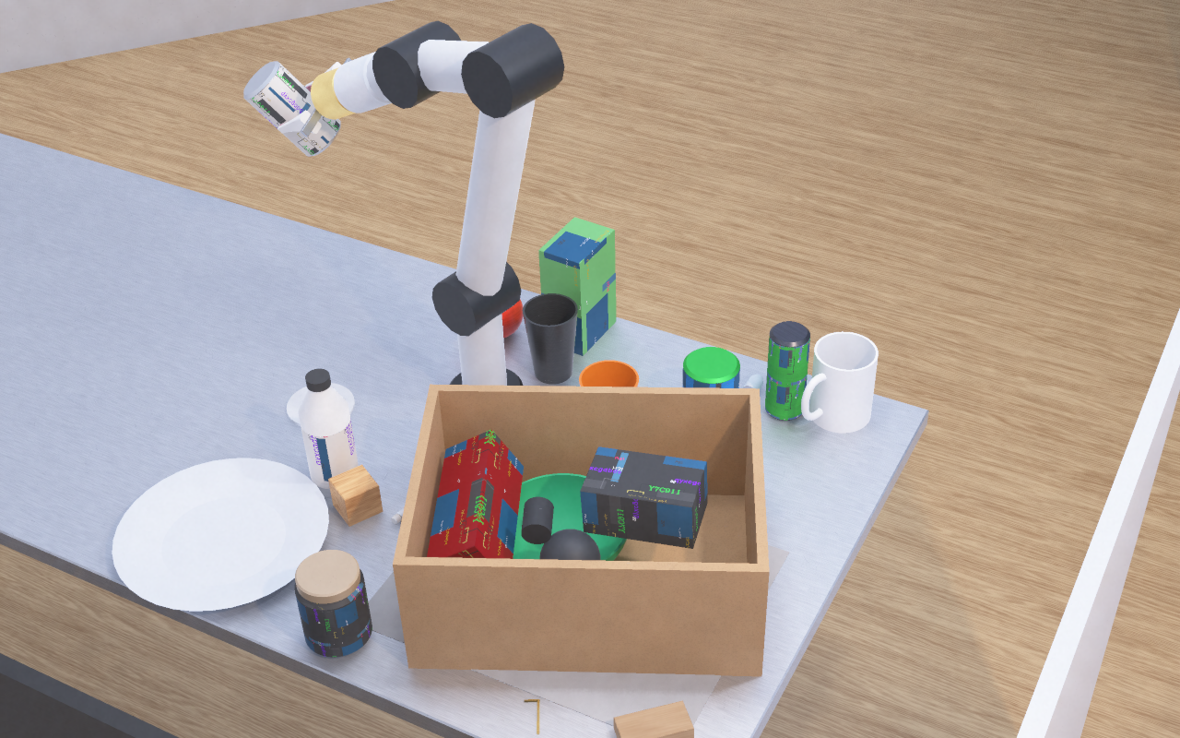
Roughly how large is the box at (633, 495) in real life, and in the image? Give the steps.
True size ≈ 14.2 cm
Edges: (581, 488), (706, 506)
Size in the image = sqrt((706 - 581)^2 + (506 - 488)^2) = 126 px
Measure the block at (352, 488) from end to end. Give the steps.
True size ≈ 6.5 cm
Edges: (345, 471), (366, 519)
Size in the image = sqrt((366 - 345)^2 + (519 - 471)^2) = 52 px
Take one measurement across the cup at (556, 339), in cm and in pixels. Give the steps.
True size ≈ 6.2 cm
Edges: (528, 339), (574, 339)
Size in the image = 574 - 528 = 46 px
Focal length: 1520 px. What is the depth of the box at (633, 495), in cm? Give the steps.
Distance from the camera = focal length * true size / size in the image = 1520 * 14.2 / 126 = 171.3 cm
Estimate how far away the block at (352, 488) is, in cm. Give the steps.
Distance from the camera = focal length * true size / size in the image = 1520 * 6.5 / 52 = 190.0 cm
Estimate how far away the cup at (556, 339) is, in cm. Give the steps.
Distance from the camera = focal length * true size / size in the image = 1520 * 6.2 / 46 = 204.9 cm
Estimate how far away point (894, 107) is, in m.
4.207
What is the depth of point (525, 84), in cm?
165.7
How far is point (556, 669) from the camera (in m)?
1.719
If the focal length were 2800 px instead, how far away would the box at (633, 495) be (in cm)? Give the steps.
Distance from the camera = focal length * true size / size in the image = 2800 * 14.2 / 126 = 315.6 cm
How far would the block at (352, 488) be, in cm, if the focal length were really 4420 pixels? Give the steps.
Distance from the camera = focal length * true size / size in the image = 4420 * 6.5 / 52 = 552.5 cm
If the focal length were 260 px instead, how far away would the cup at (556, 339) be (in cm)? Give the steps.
Distance from the camera = focal length * true size / size in the image = 260 * 6.2 / 46 = 35.0 cm
